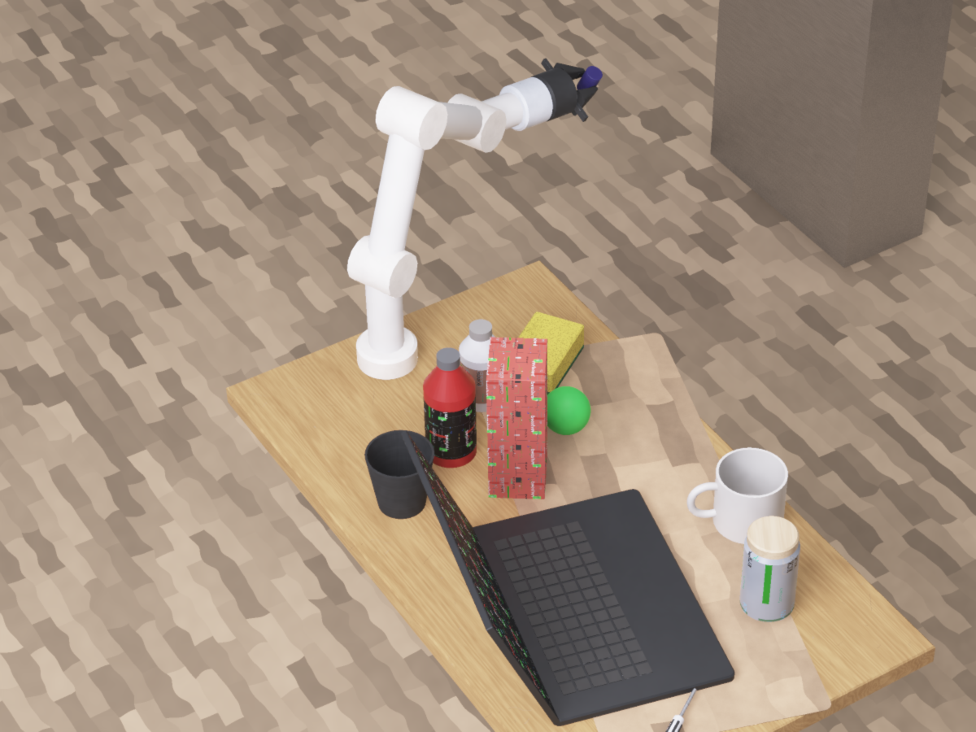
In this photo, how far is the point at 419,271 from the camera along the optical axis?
180.56 inches

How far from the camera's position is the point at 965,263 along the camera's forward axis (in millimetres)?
4580

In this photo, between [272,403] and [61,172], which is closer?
[272,403]

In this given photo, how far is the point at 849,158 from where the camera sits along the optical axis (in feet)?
14.494

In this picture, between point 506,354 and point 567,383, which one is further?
point 567,383

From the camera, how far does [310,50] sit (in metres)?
5.141

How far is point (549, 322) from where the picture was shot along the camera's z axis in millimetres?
3290

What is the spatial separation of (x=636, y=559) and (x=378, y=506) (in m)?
0.339

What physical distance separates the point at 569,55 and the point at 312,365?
197.7 centimetres

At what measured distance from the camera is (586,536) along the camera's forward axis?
3.027 m

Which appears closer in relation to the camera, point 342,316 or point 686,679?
point 686,679

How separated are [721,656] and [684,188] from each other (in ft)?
6.617

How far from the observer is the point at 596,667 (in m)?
2.864

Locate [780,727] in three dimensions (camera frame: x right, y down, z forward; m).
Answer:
(0.338, 0.418, 2.812)

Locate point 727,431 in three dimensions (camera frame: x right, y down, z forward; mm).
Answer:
(418, 114, 4244)

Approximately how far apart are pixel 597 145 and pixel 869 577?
126.2 centimetres

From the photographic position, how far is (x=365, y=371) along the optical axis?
3270mm
